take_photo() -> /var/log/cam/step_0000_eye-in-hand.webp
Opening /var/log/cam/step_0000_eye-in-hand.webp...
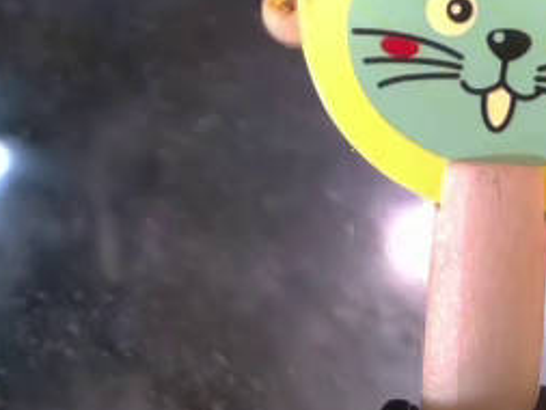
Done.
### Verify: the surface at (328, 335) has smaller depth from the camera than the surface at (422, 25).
No

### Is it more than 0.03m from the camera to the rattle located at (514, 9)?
Yes

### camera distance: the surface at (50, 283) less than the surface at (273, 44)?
No

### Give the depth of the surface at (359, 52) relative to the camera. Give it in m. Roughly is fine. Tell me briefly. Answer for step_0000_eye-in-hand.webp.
About 0.08m.

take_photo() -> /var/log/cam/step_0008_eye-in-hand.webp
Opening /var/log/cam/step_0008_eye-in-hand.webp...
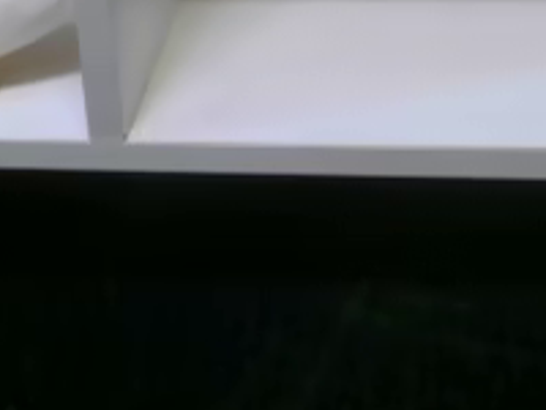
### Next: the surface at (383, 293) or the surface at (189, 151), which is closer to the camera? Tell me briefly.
Closer: the surface at (189, 151)

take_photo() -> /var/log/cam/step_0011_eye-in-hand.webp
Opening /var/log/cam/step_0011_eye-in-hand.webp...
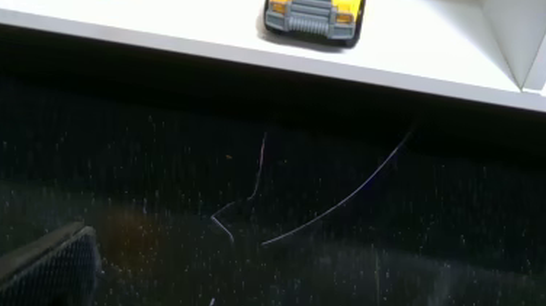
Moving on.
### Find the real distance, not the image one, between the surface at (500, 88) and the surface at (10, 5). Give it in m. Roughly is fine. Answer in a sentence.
I'd say 0.33m.

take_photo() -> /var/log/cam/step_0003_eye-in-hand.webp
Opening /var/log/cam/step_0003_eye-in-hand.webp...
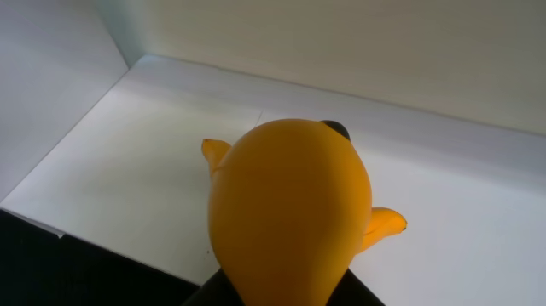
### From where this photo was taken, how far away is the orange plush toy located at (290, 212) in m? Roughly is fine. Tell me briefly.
Close to 0.07m.

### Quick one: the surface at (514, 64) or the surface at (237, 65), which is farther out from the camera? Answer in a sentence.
It would be the surface at (237, 65).

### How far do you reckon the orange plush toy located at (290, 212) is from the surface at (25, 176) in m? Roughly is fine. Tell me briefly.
Approximately 0.25m.

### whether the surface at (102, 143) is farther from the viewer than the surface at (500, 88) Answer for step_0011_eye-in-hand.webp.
Yes

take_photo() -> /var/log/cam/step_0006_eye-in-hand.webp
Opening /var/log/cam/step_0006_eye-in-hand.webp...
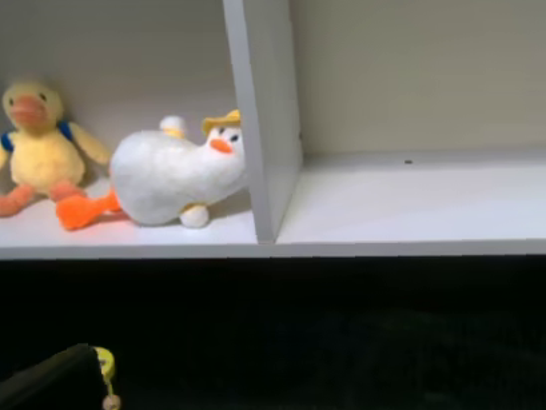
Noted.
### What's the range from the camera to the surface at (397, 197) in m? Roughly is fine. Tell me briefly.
0.37m.

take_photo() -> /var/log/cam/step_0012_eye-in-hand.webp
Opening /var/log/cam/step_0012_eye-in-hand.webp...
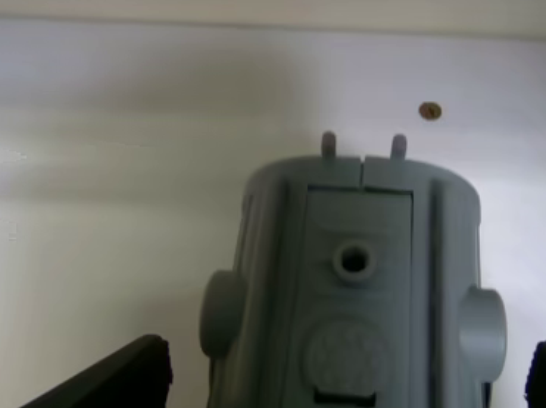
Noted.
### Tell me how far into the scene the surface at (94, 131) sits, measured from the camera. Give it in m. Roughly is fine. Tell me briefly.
Somewhere near 0.17m.

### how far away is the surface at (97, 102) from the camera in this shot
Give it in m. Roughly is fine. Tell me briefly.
Depth: 0.18m.

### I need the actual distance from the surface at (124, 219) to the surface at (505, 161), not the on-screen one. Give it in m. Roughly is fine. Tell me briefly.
approx 0.12m

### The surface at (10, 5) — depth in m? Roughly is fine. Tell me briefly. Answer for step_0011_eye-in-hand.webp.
0.32m, roughly.

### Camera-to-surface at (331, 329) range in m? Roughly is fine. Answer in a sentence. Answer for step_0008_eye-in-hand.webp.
The surface at (331, 329) sits about 0.37m away.

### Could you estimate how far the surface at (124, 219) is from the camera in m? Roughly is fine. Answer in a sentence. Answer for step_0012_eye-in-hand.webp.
It's 0.15m away.

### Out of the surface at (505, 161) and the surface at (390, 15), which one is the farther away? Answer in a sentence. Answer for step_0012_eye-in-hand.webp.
The surface at (390, 15) is farther.

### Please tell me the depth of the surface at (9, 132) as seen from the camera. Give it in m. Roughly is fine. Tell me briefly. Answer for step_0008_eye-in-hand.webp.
Around 0.32m.

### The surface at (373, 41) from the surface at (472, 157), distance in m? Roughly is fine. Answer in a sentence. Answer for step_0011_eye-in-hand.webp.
My estimate is 0.13m.

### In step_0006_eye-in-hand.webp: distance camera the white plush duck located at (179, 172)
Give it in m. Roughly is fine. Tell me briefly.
Maybe 0.34m.

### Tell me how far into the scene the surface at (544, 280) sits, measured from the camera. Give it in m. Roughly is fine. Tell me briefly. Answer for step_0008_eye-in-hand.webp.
Roughly 0.40m from the viewpoint.

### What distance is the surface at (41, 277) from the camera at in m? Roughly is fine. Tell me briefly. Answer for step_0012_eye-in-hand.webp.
0.15m.

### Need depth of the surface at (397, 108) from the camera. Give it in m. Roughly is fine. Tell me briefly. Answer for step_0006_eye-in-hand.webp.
Roughly 0.46m from the viewpoint.

